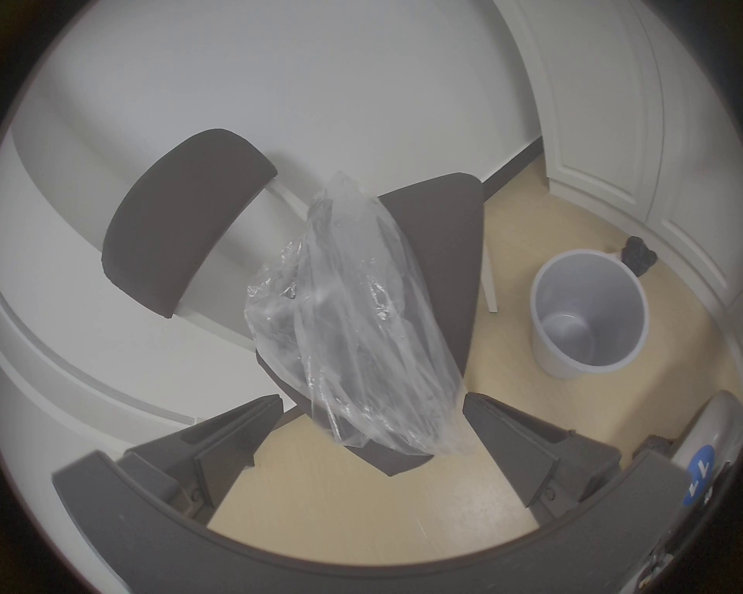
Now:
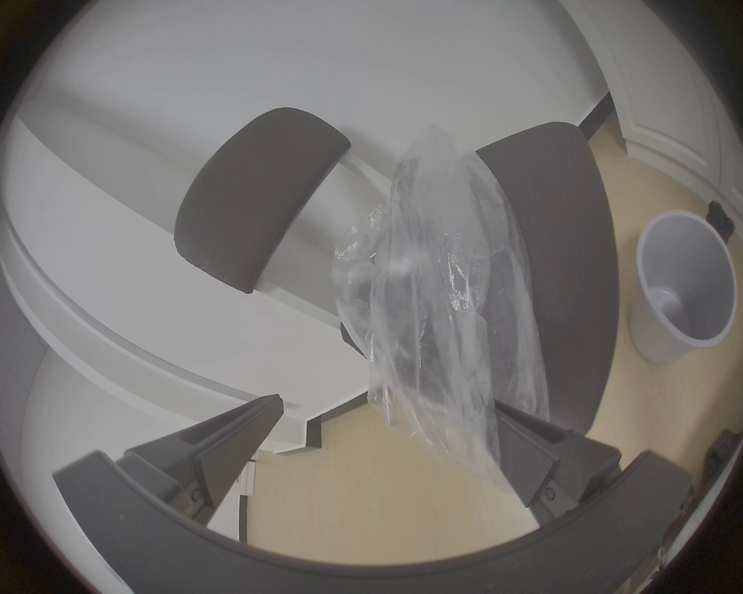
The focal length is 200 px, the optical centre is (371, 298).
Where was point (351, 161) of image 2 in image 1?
[275, 188]
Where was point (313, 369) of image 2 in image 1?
[236, 389]
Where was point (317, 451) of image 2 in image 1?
[250, 469]
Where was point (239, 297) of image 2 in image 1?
[156, 320]
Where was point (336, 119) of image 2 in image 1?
[269, 143]
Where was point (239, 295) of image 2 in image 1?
[158, 319]
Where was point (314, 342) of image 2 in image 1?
[235, 362]
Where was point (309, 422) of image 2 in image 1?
hidden
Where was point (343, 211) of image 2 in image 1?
[267, 232]
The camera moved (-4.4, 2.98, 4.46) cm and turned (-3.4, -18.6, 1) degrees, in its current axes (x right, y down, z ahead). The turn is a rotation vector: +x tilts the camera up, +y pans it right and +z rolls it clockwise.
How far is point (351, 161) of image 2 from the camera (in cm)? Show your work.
In image 1: (275, 188)
Lens distortion: too large to triangulate
Depth by eye ≈ 39.5 cm
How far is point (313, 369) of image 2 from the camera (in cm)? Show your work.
In image 1: (236, 389)
Lens distortion: too large to triangulate
Depth by eye ≈ 59.7 cm
